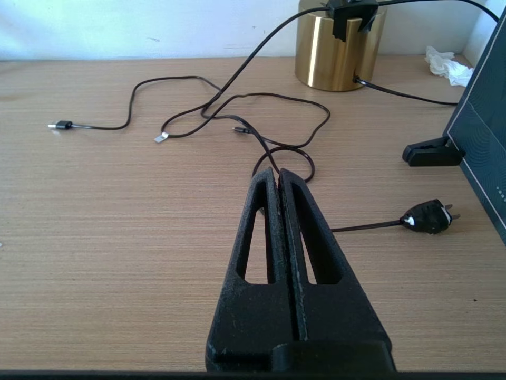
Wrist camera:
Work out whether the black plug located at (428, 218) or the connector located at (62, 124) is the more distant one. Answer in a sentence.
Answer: Depth comparison of the black plug located at (428, 218) and the connector located at (62, 124): the farther is the connector.
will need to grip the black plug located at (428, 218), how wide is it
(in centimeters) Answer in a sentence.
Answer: Measured across, the black plug located at (428, 218) comes to 3.3 cm.
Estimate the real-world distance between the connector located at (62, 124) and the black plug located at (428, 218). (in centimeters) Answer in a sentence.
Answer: From the connector located at (62, 124) to the black plug located at (428, 218) it is 46.6 cm.
